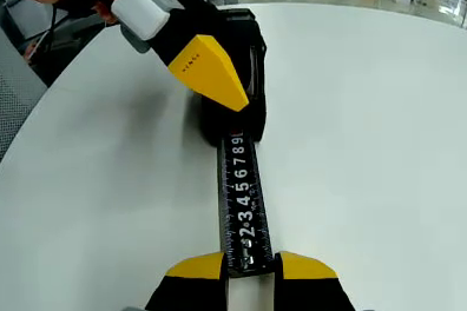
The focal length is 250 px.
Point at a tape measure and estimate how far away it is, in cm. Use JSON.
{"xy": [245, 240], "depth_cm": 11.4}
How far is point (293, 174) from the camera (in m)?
0.166
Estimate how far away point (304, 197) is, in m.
0.153
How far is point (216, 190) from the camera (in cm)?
15.8
